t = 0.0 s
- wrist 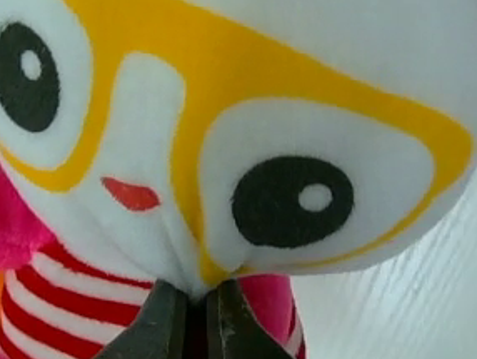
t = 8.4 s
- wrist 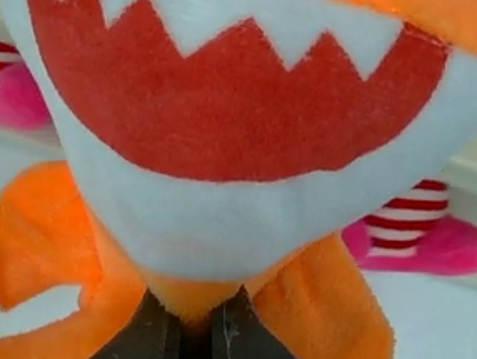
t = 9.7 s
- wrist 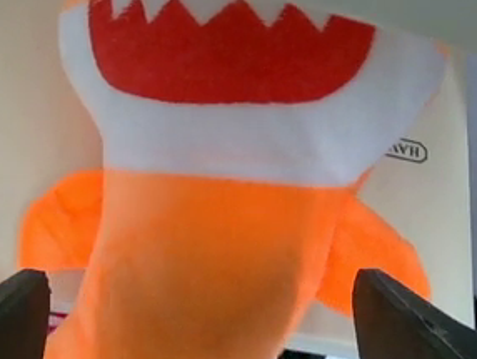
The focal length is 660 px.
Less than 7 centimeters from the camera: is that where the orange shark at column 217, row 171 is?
Nope.

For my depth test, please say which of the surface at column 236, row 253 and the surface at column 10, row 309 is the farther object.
The surface at column 236, row 253.

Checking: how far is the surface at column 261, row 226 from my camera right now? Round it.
17 centimeters.

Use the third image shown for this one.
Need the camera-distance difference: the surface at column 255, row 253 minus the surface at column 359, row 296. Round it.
3 centimeters.

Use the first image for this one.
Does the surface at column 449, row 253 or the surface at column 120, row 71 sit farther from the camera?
The surface at column 449, row 253.

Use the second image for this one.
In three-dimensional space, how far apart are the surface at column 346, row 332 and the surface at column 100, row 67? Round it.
7 centimeters.

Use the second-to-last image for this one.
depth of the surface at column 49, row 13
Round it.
11 centimeters.

